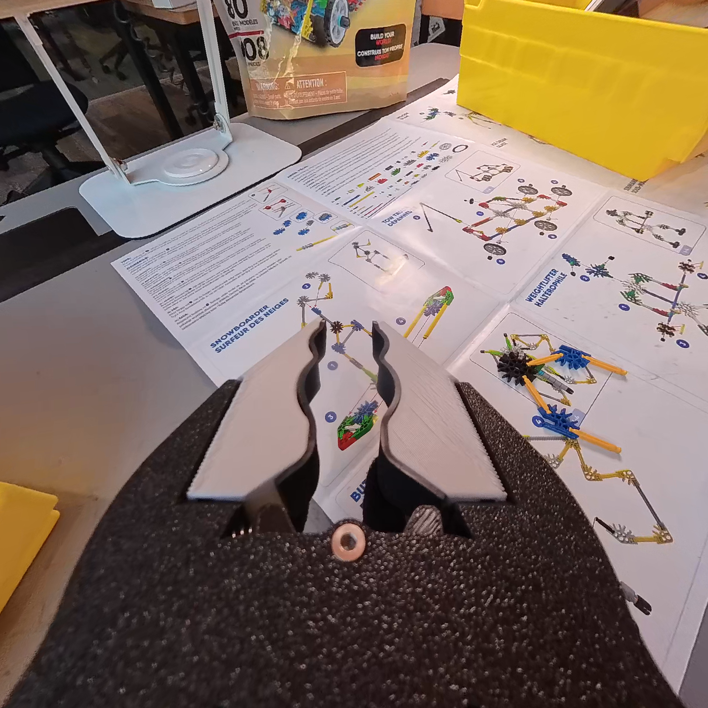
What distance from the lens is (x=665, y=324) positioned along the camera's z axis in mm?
202

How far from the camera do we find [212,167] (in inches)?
13.44

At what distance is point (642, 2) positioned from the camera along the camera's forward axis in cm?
29.4

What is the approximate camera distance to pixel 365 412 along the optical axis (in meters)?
0.179

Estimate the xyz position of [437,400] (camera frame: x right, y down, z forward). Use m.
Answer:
(0.025, 0.014, 0.089)

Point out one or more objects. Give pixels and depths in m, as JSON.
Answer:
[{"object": "partly built black-and-blue model", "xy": [536, 371], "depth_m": 0.186}, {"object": "grey bench", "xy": [76, 383], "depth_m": 0.202}, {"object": "tan printed bag", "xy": [325, 65], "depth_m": 0.377}, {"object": "yellow bin", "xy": [574, 88], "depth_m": 0.293}, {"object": "large white instruction sheet", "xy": [440, 245], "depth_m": 0.258}]

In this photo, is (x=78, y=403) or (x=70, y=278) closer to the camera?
(x=78, y=403)

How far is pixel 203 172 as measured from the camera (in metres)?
0.336

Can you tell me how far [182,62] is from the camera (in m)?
1.396

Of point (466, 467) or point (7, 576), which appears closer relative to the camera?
point (466, 467)

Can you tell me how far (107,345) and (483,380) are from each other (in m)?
0.266

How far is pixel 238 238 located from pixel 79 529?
23.8 cm

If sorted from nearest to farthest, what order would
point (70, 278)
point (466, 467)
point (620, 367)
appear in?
point (466, 467)
point (620, 367)
point (70, 278)

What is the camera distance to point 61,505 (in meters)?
0.161

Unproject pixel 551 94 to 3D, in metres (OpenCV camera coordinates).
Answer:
(0.208, -0.273, 0.312)

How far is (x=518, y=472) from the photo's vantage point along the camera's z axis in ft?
0.225

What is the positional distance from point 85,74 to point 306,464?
4662 millimetres

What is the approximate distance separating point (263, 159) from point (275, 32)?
0.156 m
